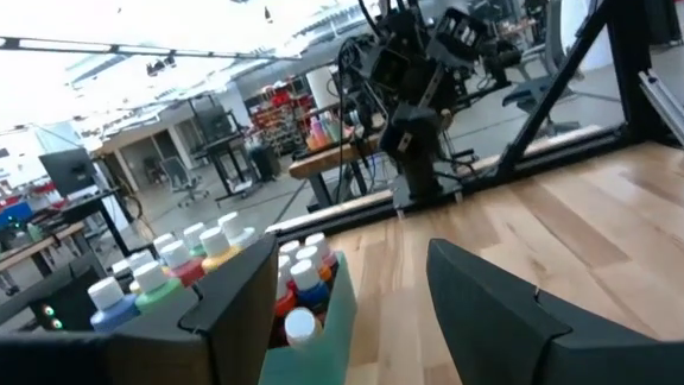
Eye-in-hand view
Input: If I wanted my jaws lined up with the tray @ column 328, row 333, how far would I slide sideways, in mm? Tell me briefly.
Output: 7 millimeters left, more or less.
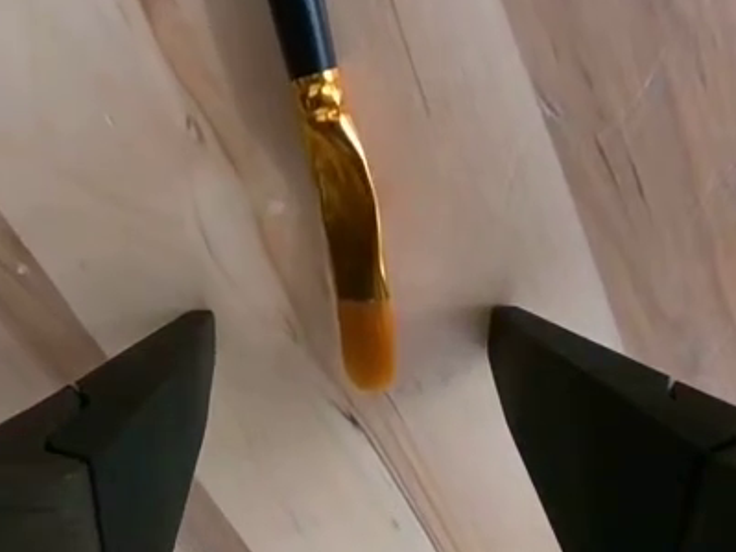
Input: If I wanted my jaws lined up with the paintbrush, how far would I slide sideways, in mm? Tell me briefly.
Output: 8 millimeters left, more or less.
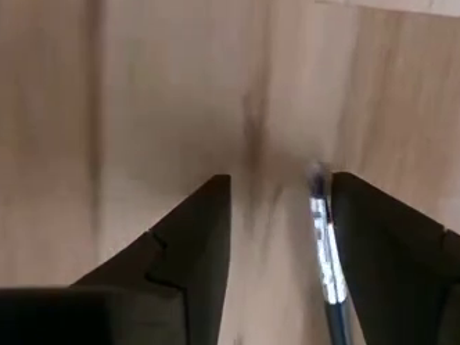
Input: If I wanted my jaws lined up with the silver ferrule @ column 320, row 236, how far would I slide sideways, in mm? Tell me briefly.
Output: 8 millimeters right, more or less.
